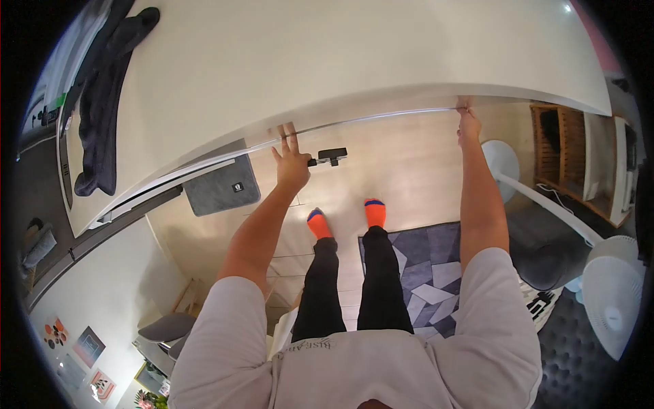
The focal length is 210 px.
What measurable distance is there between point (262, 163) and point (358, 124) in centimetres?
52.6

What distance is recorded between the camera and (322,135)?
903 millimetres

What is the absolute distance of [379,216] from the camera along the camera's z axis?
1016 millimetres

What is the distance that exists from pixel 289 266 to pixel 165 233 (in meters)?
1.010

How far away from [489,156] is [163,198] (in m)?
1.703

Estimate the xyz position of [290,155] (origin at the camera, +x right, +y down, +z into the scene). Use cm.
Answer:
(-9.8, -13.7, 48.1)

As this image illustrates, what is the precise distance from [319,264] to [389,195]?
0.458m

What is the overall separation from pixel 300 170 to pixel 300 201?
1.908ft

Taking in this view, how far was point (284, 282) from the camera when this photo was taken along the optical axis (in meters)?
1.230

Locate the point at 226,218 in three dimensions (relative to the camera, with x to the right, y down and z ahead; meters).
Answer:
(-0.640, 0.036, 1.162)

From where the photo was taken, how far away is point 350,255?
1.094 metres

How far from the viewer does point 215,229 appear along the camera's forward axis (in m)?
1.180

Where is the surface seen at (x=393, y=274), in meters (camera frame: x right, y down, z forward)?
(0.214, 0.214, 0.685)

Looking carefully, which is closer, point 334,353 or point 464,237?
point 334,353

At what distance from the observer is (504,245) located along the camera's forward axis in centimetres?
24.1

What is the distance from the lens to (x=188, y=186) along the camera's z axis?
108.6 cm

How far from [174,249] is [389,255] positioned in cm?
148.8

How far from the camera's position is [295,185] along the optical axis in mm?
456

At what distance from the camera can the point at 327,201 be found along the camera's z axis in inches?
40.78
